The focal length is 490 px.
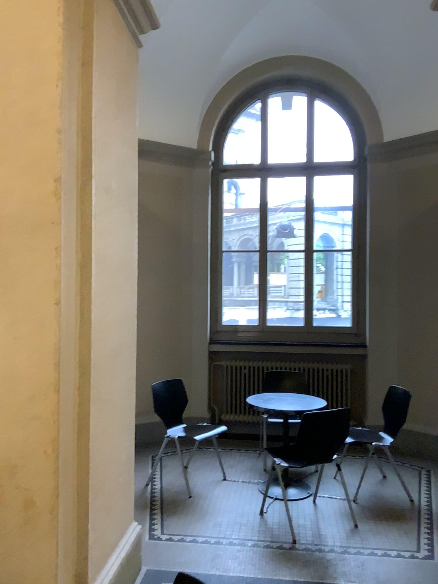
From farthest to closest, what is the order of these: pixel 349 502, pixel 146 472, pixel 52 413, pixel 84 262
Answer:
pixel 146 472 > pixel 349 502 > pixel 84 262 > pixel 52 413

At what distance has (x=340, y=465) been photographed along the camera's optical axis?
4.39m

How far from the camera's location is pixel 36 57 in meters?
1.93

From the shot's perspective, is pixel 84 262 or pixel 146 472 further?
pixel 146 472

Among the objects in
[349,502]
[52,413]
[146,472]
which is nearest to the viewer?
[52,413]

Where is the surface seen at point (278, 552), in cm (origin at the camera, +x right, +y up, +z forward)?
(36, -160, 296)

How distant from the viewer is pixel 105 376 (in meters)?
2.32

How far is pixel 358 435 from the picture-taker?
386 cm

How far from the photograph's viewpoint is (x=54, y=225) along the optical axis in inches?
75.5

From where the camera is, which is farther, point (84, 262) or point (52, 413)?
point (84, 262)

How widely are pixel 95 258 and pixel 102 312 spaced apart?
27 cm

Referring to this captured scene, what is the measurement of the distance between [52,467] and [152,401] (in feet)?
8.04

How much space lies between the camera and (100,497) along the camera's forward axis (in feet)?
7.48

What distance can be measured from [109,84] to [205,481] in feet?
10.3

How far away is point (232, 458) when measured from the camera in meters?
4.61

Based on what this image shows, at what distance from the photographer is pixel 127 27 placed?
2578 mm

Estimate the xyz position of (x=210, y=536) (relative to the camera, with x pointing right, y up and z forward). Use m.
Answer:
(-0.07, -1.60, 3.16)

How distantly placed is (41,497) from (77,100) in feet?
5.39

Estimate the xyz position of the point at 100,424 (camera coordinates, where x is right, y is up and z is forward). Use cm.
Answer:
(-56, -62, 226)

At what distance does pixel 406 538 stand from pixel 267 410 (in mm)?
1257

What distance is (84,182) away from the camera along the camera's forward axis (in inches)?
83.5

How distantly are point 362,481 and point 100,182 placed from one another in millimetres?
3258
